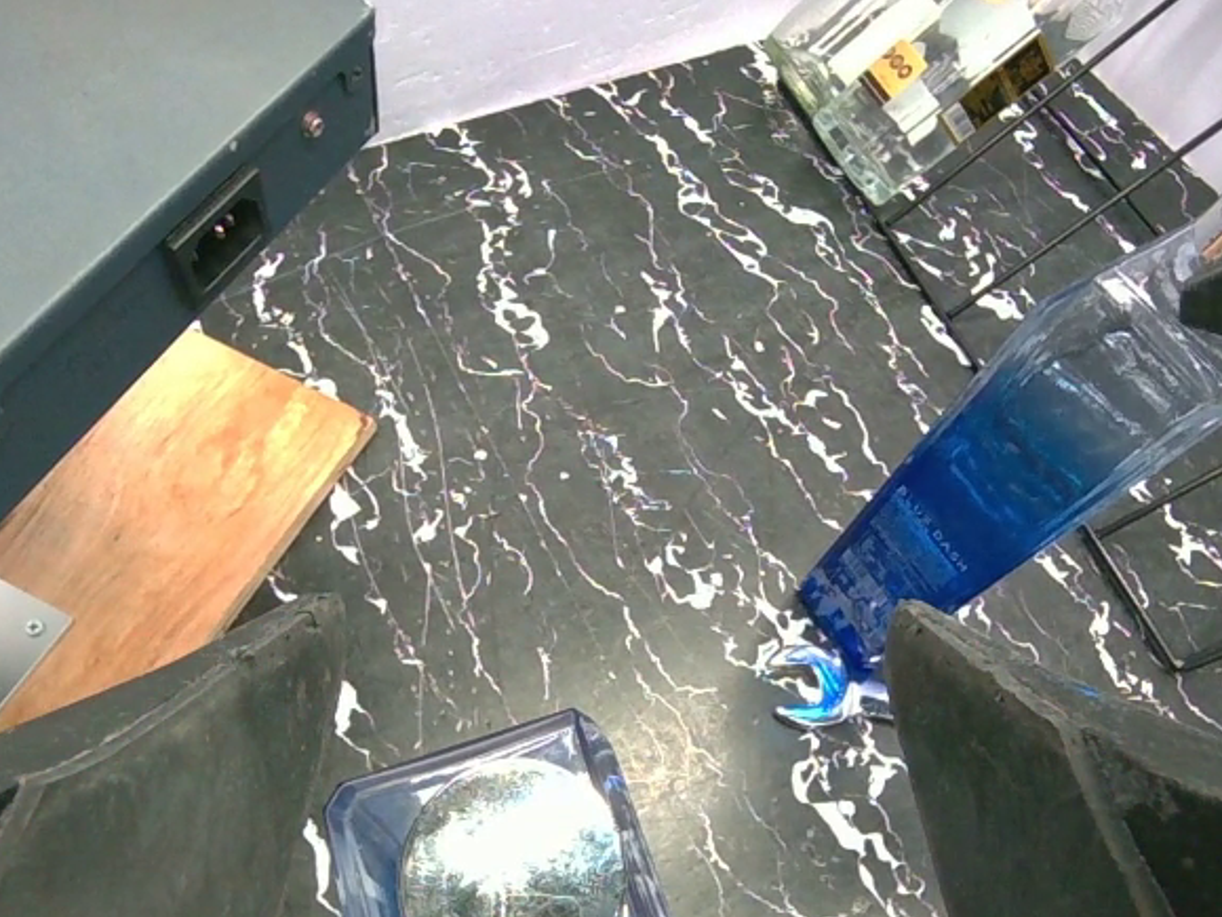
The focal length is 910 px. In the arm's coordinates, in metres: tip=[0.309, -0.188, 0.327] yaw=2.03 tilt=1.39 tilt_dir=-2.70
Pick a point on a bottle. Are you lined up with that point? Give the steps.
Bottle: at (1111, 384)
Going straight down, the gripper lands at: (545, 876)
Error right in the picture ≈ 0.150 m
Error up in the picture ≈ 0.102 m
Picture right, in the arm's axes = (cos(yaw), sin(yaw)) = (cos(2.03), sin(2.03)) = (-0.443, 0.896)
Picture up, in the arm's axes = (-sin(yaw), cos(yaw)) = (-0.896, -0.443)
Move = error right * picture right + error up * picture up = 0.150 * (-0.443, 0.896) + 0.102 * (-0.896, -0.443) = (-0.158, 0.089) m
Goal = tip + move = (0.309, -0.188) + (-0.158, 0.089) = (0.151, -0.099) m
Length of the move = sqrt((-0.158)^2 + 0.089^2) = 0.181 m
Lined up (within 0.02 m)? 0.181 >= 0.02, so no
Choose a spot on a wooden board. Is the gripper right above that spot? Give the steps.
Wooden board: at (142, 538)
Going straight down, the gripper lands at: (545, 876)
Error right in the picture ≈ -0.214 m
Error up in the picture ≈ 0.155 m
Picture right, in the arm's axes = (cos(yaw), sin(yaw)) = (cos(2.03), sin(2.03)) = (-0.443, 0.896)
Picture up, in the arm's axes = (-sin(yaw), cos(yaw)) = (-0.896, -0.443)
Move = error right * picture right + error up * picture up = -0.214 * (-0.443, 0.896) + 0.155 * (-0.896, -0.443) = (-0.044, -0.260) m
Goal = tip + move = (0.309, -0.188) + (-0.044, -0.260) = (0.265, -0.448) m
Length of the move = sqrt((-0.044)^2 + (-0.260)^2) = 0.264 m
Lined up (within 0.02 m)? 0.264 >= 0.02, so no
